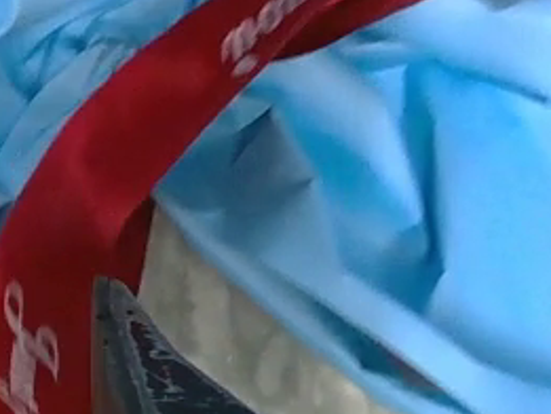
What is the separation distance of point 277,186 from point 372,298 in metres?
0.028

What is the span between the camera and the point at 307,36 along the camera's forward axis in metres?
0.176

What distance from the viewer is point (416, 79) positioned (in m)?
0.212

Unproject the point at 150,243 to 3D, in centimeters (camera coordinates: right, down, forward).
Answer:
(-3.2, 0.9, 23.1)

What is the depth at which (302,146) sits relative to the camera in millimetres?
189

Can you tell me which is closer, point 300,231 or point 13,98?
point 300,231

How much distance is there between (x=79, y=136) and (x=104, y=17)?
0.106 feet

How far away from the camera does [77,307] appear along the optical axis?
171 millimetres

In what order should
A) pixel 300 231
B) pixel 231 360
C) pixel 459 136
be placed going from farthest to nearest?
pixel 231 360
pixel 459 136
pixel 300 231

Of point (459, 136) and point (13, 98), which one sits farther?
point (459, 136)

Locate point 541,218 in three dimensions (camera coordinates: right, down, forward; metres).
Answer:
(0.056, 0.002, 0.216)

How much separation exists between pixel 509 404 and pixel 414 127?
2.46 inches

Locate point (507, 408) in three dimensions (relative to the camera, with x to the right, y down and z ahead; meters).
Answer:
(0.040, 0.036, 0.177)

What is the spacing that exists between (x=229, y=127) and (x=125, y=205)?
0.026 metres

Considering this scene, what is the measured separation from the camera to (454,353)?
165 millimetres

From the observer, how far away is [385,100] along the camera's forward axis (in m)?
0.201

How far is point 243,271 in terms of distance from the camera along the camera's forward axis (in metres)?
0.174

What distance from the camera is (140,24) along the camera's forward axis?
0.187m

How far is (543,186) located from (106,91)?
0.342 ft

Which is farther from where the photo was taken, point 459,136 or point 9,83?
point 459,136

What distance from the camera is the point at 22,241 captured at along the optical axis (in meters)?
0.166

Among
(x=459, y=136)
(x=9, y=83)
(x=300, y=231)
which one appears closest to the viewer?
(x=300, y=231)

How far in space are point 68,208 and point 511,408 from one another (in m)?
0.088
